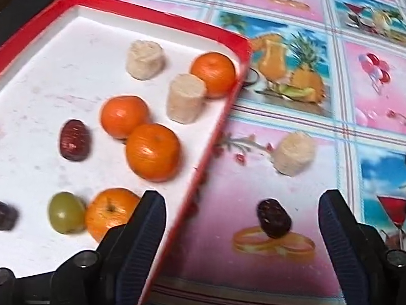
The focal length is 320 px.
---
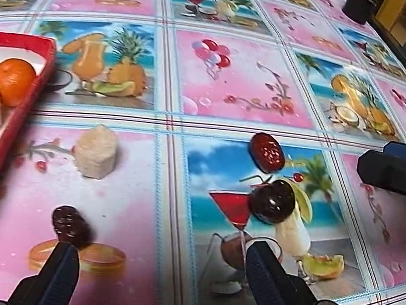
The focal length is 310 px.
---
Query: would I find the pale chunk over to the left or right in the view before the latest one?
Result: right
